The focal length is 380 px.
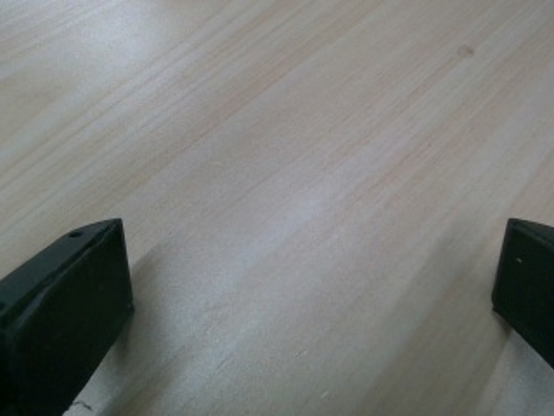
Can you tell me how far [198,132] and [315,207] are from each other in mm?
49

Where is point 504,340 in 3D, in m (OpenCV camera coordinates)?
(0.059, 0.035, 0.098)

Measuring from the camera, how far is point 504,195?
118 millimetres

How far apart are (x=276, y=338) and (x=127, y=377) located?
3.9 centimetres

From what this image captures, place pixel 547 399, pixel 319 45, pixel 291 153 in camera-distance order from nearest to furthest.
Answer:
pixel 547 399
pixel 291 153
pixel 319 45

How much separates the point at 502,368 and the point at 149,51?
157 mm

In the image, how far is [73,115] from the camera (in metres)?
0.13

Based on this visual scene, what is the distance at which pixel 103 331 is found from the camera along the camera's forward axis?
7.6cm

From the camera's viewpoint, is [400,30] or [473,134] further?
[400,30]

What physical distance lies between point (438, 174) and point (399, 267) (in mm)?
36

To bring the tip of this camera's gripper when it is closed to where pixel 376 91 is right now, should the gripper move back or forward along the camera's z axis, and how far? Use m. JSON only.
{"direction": "forward", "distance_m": 0.025}

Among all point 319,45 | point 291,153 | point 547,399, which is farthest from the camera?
point 319,45

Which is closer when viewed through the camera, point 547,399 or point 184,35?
point 547,399

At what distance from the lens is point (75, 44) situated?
0.15 meters

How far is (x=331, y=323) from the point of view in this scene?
0.329ft

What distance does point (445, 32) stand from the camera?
0.501 ft

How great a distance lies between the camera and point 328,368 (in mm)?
95

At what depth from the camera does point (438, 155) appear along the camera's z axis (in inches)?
4.93

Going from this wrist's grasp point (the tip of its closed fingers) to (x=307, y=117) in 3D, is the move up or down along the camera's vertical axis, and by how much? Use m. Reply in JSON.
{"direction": "up", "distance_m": 0.040}

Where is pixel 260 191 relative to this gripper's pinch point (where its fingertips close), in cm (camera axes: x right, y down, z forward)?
(-1.4, -1.3, 0.6)

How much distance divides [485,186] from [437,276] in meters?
0.04

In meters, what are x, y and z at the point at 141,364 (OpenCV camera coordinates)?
(-0.035, 0.040, 0.096)

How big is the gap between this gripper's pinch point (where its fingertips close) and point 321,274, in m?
0.01

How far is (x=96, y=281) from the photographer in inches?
2.91

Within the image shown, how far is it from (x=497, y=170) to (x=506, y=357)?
58 millimetres

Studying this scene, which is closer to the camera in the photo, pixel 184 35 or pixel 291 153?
pixel 291 153

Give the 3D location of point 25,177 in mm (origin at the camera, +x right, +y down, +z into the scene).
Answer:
(-83, -10, 122)
